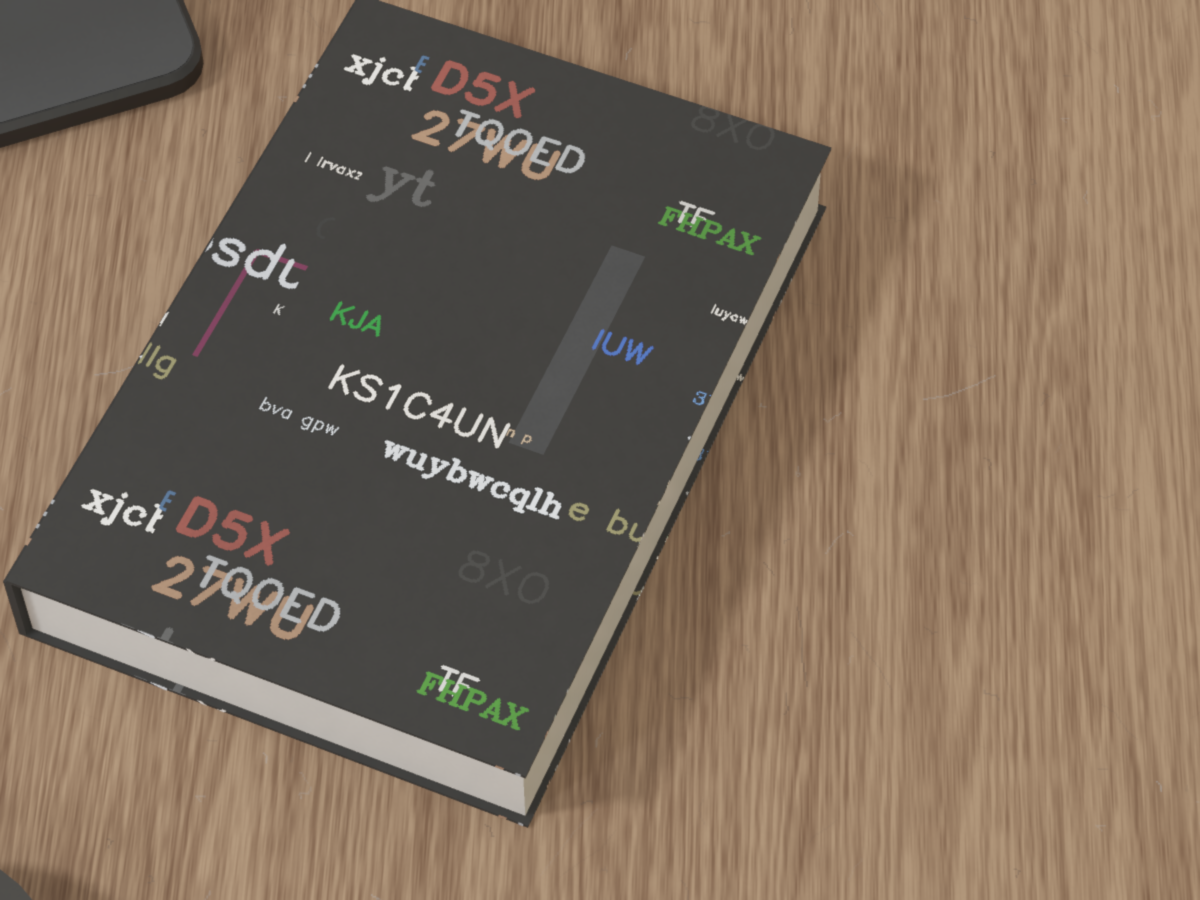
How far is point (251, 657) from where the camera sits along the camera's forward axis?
0.68 metres

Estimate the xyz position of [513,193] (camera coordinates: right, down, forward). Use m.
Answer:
(-0.020, -0.058, 0.745)

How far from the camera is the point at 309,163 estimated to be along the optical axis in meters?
0.75

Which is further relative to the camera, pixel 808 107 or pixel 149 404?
pixel 808 107

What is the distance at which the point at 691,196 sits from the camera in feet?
2.44

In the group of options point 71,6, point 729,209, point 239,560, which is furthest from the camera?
point 71,6

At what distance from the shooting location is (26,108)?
778 mm

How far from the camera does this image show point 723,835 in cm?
68.2

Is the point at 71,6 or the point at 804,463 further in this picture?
the point at 71,6

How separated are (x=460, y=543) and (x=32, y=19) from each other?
19.2 cm

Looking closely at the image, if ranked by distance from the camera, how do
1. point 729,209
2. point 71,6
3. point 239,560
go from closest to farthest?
point 239,560 → point 729,209 → point 71,6

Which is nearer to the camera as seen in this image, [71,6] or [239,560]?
[239,560]

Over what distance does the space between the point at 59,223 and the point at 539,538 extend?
0.508 feet

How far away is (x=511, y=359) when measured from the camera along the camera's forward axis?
28.33 inches

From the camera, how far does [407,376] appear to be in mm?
717

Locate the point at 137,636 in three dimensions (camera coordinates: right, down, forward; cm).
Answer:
(-9.8, 3.9, 69.0)

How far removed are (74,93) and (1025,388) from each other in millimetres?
236

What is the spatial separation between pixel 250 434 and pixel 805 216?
0.466ft

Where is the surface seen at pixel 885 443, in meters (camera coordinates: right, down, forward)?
(0.064, -0.001, 0.735)

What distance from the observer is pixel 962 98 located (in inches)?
31.07

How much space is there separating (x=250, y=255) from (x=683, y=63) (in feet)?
0.41

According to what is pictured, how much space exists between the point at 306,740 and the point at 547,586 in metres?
0.06

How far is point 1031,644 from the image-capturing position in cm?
70.7
